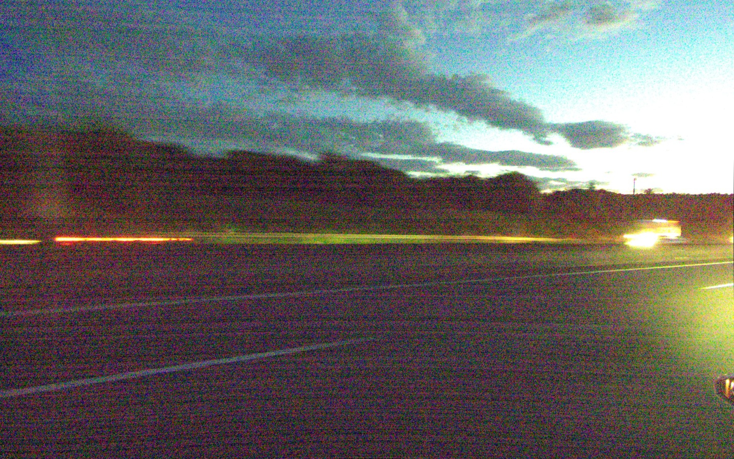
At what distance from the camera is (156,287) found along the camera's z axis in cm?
802

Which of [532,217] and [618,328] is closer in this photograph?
[618,328]

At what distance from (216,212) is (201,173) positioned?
23.0 ft

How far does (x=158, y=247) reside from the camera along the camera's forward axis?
8.78 metres

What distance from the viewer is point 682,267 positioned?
16.9m

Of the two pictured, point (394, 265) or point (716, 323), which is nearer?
point (716, 323)

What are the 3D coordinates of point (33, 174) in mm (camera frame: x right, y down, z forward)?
(-24203, -3999, 27085)

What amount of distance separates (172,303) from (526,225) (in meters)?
50.4

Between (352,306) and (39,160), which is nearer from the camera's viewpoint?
(352,306)

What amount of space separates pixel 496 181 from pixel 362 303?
57990 millimetres

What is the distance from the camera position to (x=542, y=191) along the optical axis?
59.4 meters

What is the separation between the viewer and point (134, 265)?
25.9ft

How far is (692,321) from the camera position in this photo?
6.61 metres

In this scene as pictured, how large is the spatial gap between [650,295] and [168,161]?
35.5m

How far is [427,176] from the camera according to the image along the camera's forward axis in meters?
56.7

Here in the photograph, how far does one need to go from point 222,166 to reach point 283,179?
677cm

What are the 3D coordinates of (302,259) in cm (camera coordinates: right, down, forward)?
(-175, 68, 987)

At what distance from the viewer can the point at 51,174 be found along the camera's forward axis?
80.0ft

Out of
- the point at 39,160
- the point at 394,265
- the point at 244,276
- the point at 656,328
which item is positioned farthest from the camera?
the point at 39,160

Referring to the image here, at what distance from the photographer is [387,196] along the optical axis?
4681 cm

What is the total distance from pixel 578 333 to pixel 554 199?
6275 cm

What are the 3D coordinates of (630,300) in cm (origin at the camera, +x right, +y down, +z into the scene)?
(597, 149, 860)

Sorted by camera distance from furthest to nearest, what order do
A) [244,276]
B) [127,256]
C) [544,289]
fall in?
1. [544,289]
2. [244,276]
3. [127,256]
